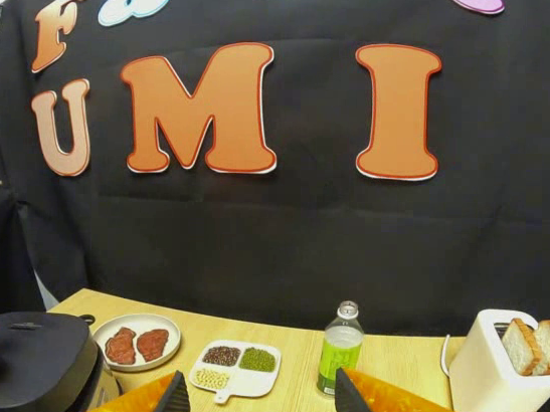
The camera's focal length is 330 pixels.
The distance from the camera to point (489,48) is 49.6 cm.
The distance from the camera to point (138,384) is 48.1 cm.
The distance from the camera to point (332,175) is 63.9 cm.
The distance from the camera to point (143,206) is 76.7 cm.
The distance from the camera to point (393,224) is 63.3 cm.
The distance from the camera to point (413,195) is 61.0 cm.
